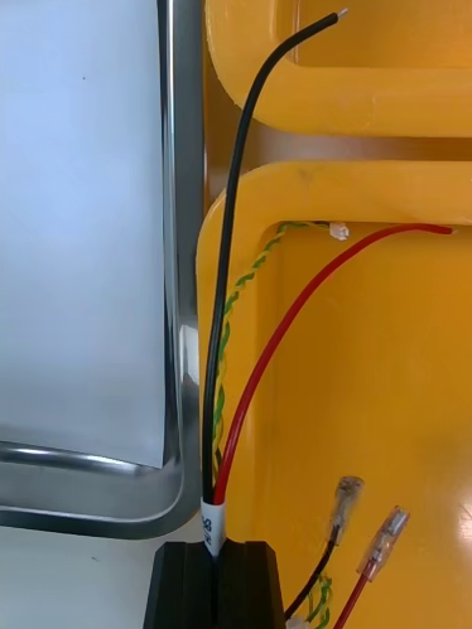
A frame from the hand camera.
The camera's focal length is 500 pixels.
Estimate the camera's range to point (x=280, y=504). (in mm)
232
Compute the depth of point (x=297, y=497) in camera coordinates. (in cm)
23.0
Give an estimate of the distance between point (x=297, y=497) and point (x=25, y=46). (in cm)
21.9
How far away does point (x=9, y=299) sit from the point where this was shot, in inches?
8.5
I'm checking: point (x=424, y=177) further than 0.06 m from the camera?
Yes.
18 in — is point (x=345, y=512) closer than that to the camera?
Yes.
